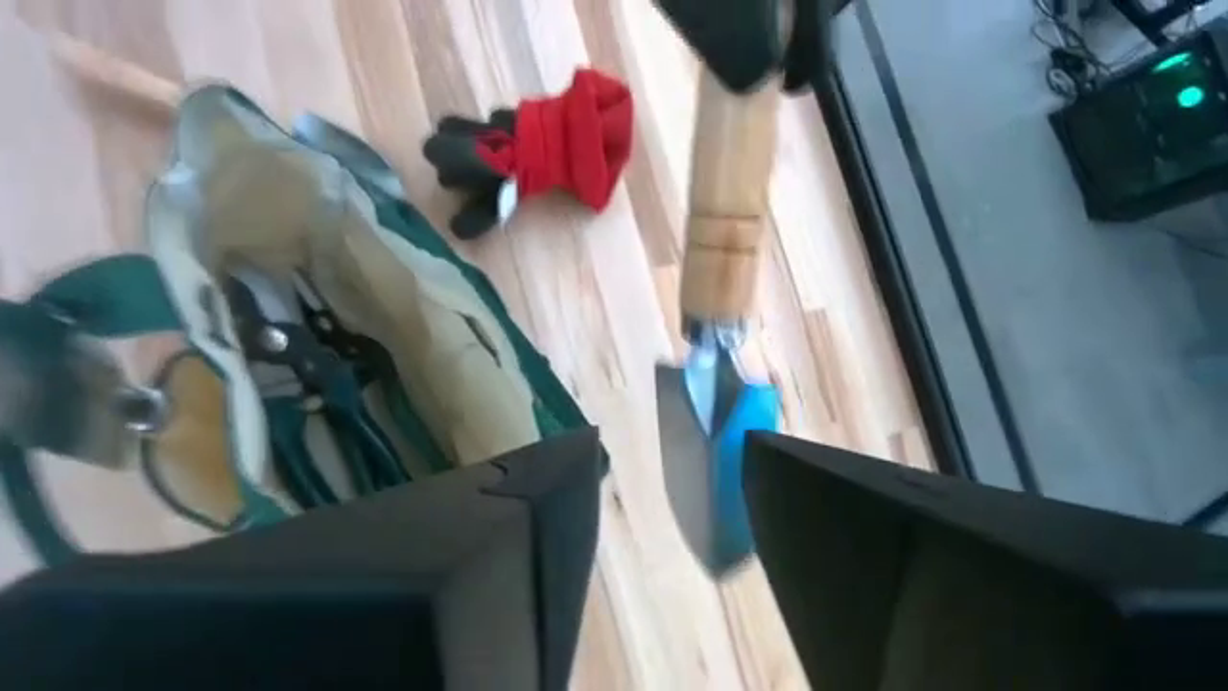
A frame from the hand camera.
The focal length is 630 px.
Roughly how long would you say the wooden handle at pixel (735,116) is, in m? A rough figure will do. About 0.05 m.
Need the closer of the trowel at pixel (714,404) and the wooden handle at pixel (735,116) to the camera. The wooden handle.
